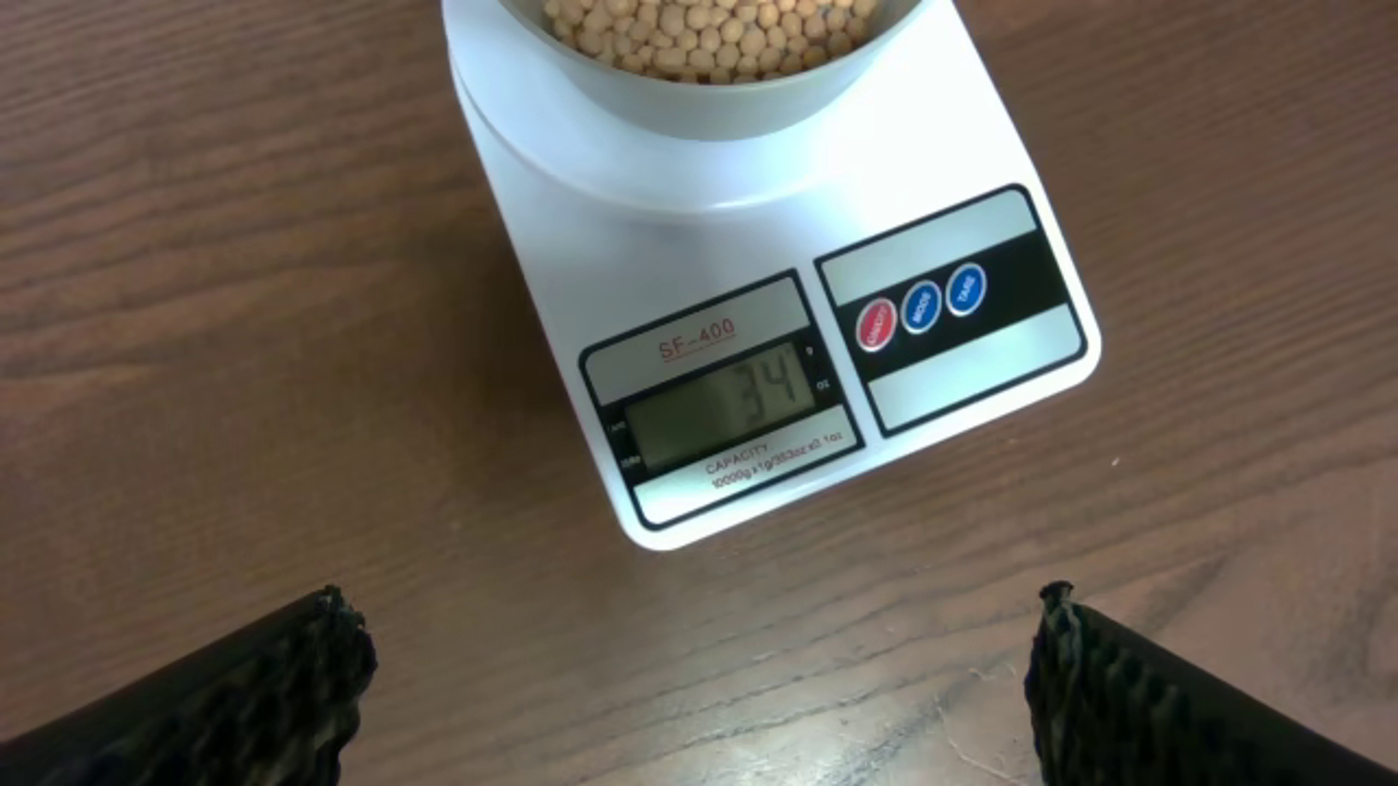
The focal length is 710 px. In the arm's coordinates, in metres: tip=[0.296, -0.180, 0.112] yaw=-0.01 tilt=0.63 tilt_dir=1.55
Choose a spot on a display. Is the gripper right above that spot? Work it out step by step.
Display: pixel (726, 405)
Where the gripper would land: (696, 577)
Error right in the image ≈ 0.007 m
Error up in the image ≈ 0.050 m
Image right, in the arm's axes = (cos(yaw), sin(yaw)) = (cos(-0.01), sin(-0.01)) = (1.000, -0.010)
Image up, in the arm's axes = (-sin(yaw), cos(yaw)) = (0.010, 1.000)
Move = error right × image right + error up × image up = 0.007 × (1.000, -0.010) + 0.050 × (0.010, 1.000) = (0.007, 0.050) m
Target = tip + move = (0.296, -0.180) + (0.007, 0.050) = (0.303, -0.130) m
Length of the move = √(0.007² + 0.050²) = 0.050 m
Lined up (within 0.02 m)? 0.050 ≥ 0.02, so no
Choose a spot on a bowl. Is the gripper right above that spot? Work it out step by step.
Bowl: pixel (711, 112)
Where the gripper would land: (696, 577)
Error right in the image ≈ 0.002 m
Error up in the image ≈ 0.114 m
Image right, in the arm's axes = (cos(yaw), sin(yaw)) = (cos(-0.01), sin(-0.01)) = (1.000, -0.010)
Image up, in the arm's axes = (-sin(yaw), cos(yaw)) = (0.010, 1.000)
Move = error right × image right + error up × image up = 0.002 × (1.000, -0.010) + 0.114 × (0.010, 1.000) = (0.003, 0.114) m
Target = tip + move = (0.296, -0.180) + (0.003, 0.114) = (0.299, -0.066) m
Length of the move = √(0.003² + 0.114²) = 0.114 m
Lined up (within 0.02 m)? 0.114 ≥ 0.02, so no
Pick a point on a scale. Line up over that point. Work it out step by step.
Scale: pixel (809, 293)
Where the gripper would land: (696, 577)
Error right in the image ≈ 0.031 m
Error up in the image ≈ 0.082 m
Image right, in the arm's axes = (cos(yaw), sin(yaw)) = (cos(-0.01), sin(-0.01)) = (1.000, -0.010)
Image up, in the arm's axes = (-sin(yaw), cos(yaw)) = (0.010, 1.000)
Move = error right × image right + error up × image up = 0.031 × (1.000, -0.010) + 0.082 × (0.010, 1.000) = (0.032, 0.082) m
Target = tip + move = (0.296, -0.180) + (0.032, 0.082) = (0.328, -0.098) m
Length of the move = √(0.032² + 0.082²) = 0.088 m
Already lined up (within 0.02 m)? 0.088 ≥ 0.02, so no
